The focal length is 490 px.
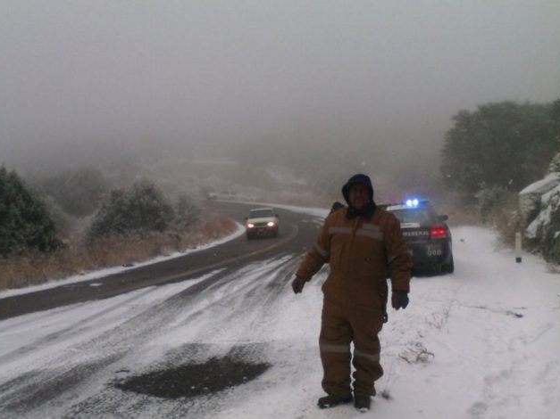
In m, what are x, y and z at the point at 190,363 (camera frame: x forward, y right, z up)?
(5.82, -1.06, -1.84)

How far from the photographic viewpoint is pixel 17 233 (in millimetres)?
16694

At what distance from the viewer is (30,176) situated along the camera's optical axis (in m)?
50.7

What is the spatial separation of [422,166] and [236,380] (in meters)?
64.1

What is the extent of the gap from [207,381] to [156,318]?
3.28 m

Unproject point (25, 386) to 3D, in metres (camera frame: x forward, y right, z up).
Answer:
(5.13, -2.71, -1.89)

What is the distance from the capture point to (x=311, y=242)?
892 inches

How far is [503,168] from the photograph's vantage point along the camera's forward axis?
1402 inches

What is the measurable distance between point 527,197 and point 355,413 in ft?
40.1

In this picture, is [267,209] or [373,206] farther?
[267,209]

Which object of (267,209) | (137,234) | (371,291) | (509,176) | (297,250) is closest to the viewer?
(371,291)

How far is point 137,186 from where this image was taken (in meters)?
26.4

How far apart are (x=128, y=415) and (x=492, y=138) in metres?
36.6

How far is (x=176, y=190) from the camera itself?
1541 inches

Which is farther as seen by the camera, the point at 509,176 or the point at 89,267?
the point at 509,176

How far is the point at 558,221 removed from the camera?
11.7 m

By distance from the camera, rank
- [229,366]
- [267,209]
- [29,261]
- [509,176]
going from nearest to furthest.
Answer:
1. [229,366]
2. [29,261]
3. [267,209]
4. [509,176]

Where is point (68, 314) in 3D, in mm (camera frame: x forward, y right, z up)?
(8773, -3839, -1904)

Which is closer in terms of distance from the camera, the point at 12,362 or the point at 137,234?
the point at 12,362

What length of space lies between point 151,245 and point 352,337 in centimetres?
1673

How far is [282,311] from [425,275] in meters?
4.18

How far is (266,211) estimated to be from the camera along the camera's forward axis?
2835cm

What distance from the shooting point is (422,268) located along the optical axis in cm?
1115
